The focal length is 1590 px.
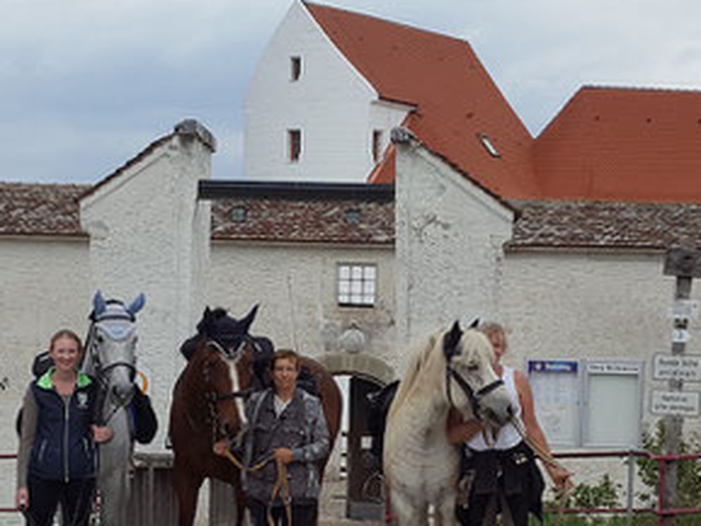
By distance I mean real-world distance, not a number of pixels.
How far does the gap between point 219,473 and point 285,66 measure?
44358 millimetres

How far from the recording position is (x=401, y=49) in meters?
56.1

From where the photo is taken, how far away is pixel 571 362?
20.7m

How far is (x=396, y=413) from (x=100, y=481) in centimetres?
193

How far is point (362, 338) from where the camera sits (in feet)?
74.4

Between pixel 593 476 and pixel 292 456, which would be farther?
pixel 593 476

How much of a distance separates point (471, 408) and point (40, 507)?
101 inches

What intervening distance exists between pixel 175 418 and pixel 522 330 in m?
12.1

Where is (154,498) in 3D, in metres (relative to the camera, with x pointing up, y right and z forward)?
(-2.11, -1.76, 14.18)

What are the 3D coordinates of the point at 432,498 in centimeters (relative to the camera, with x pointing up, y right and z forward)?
(-142, 50, 963)

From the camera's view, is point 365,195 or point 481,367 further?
point 365,195

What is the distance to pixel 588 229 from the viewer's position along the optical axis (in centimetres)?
2181

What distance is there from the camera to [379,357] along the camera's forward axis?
75.5ft

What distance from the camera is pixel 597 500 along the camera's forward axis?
18.0 m

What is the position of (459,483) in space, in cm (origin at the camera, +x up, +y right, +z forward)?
(-134, 66, 964)

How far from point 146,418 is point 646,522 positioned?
6.87 m

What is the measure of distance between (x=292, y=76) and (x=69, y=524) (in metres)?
45.2

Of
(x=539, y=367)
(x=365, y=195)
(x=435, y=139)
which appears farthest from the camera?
(x=435, y=139)

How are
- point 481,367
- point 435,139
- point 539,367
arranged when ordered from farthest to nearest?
1. point 435,139
2. point 539,367
3. point 481,367

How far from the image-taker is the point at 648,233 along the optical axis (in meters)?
21.6

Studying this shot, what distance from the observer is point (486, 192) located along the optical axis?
15121 mm

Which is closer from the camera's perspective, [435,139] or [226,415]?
[226,415]

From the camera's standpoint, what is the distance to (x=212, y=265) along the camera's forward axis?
2230 centimetres
